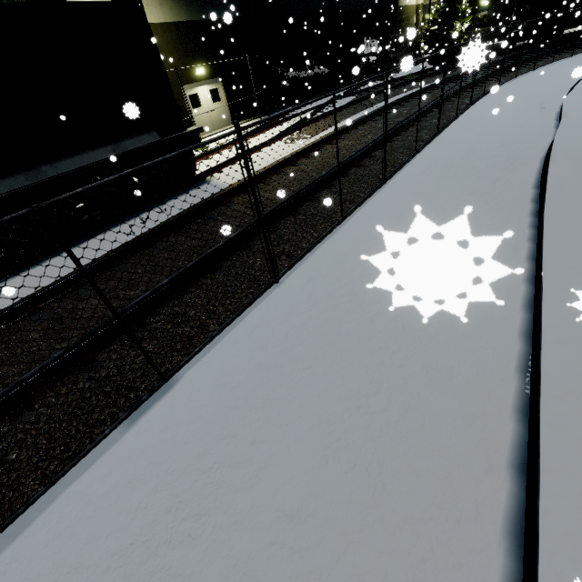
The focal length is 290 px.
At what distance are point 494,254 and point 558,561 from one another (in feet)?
13.3

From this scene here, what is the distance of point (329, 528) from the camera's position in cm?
231

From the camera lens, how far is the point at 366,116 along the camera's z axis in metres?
11.6

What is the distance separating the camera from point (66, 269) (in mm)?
5984

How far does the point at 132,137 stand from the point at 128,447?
23.4 ft

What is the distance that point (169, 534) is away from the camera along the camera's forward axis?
2.33m

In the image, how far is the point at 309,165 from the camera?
854 cm

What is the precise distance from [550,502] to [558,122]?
11.6 meters

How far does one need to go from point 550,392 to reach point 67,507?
4.16 metres

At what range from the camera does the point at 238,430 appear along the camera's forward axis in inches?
109

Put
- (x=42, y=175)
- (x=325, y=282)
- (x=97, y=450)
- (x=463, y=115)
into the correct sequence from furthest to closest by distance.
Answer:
(x=463, y=115), (x=42, y=175), (x=325, y=282), (x=97, y=450)

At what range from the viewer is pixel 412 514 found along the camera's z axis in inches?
90.6

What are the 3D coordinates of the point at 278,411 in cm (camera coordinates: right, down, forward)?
(-12, 119, 288)

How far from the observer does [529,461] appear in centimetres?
221

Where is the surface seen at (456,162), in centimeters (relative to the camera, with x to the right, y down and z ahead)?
(404, -315, 712)

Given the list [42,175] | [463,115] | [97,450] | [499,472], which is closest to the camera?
[499,472]

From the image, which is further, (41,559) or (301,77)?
(301,77)

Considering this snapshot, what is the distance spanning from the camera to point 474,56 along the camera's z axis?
4.30 feet

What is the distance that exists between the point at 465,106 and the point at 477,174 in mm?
6656

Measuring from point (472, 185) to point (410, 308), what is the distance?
13.9 feet

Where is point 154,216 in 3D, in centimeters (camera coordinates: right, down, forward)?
(-351, -190, 746)

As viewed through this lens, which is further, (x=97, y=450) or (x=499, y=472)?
(x=97, y=450)

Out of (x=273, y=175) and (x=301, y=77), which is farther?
(x=301, y=77)
